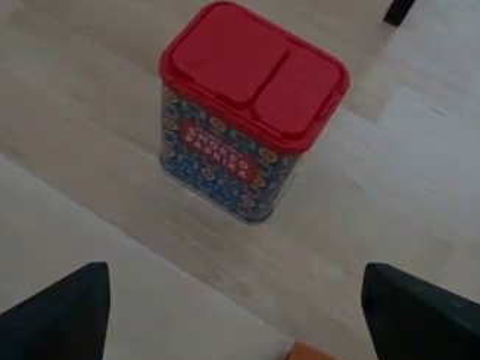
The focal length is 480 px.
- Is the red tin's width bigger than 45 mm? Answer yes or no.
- Yes.
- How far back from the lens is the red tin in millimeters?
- 179 mm.
